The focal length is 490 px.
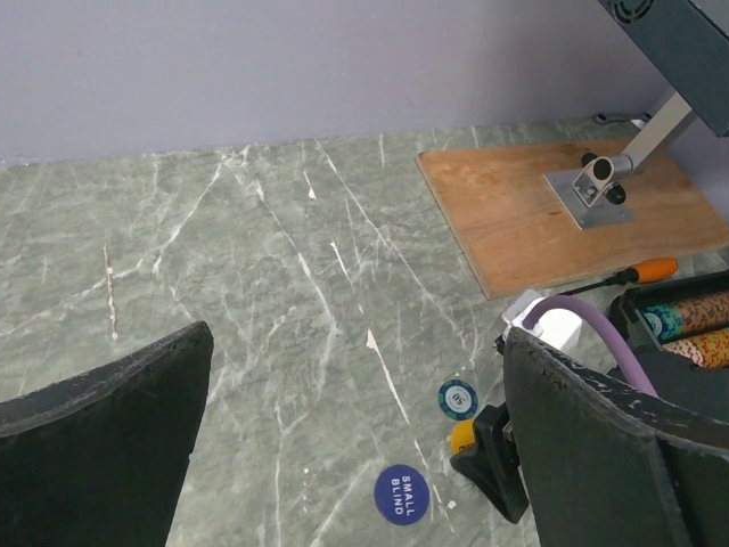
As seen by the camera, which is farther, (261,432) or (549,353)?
(261,432)

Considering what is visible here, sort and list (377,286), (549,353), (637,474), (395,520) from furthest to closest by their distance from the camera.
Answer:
(377,286) → (395,520) → (549,353) → (637,474)

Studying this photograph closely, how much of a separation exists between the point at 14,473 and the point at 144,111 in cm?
52.1

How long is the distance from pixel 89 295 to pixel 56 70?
208 millimetres

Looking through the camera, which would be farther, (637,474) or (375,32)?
(375,32)

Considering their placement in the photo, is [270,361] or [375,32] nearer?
[270,361]

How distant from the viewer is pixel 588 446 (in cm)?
8.7

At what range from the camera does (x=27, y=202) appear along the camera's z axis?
1.607ft

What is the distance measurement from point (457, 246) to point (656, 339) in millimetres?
233

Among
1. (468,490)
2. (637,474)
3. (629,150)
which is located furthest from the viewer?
(629,150)

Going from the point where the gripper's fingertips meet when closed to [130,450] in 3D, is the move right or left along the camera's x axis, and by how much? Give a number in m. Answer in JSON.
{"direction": "left", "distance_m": 0.045}

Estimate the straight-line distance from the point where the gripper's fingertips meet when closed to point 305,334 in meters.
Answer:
0.333

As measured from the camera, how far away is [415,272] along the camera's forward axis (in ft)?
1.792

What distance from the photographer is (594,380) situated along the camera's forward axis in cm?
9.8

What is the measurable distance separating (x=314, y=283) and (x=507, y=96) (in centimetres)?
40.9

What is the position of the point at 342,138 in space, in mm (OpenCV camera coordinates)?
(-28, -175, 640)

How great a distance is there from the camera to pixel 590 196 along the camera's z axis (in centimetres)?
64.1

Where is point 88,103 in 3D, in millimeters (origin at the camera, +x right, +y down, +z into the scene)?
(-271, -168, 488)

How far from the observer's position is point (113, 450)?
0.305 feet

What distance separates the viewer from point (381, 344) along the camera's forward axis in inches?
19.20

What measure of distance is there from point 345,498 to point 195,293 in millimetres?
233

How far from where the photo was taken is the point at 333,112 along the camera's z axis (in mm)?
606

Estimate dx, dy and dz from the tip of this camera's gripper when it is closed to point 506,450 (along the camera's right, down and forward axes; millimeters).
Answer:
(101, 105, 190)

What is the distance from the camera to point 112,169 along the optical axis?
1.752 feet

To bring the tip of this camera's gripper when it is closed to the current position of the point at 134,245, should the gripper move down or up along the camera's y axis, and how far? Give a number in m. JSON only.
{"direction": "up", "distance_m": 0.046}

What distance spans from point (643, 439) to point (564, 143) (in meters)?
0.748

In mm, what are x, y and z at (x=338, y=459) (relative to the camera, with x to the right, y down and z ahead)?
(-21, 159, 418)
